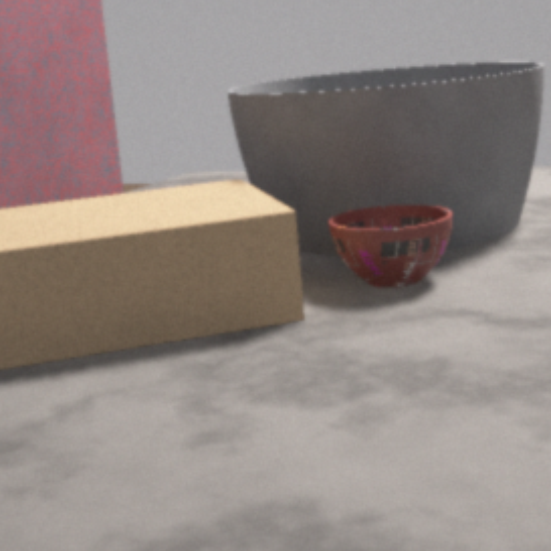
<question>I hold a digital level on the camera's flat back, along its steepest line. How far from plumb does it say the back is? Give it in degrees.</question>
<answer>14</answer>
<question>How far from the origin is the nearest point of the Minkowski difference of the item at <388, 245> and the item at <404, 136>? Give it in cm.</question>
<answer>1.9</answer>
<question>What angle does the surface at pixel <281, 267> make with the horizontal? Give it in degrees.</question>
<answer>90</answer>
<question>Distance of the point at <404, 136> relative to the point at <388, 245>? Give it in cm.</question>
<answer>10.8</answer>
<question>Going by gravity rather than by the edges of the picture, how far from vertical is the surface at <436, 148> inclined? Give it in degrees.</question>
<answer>10</answer>
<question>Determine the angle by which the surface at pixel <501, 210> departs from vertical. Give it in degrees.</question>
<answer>17</answer>
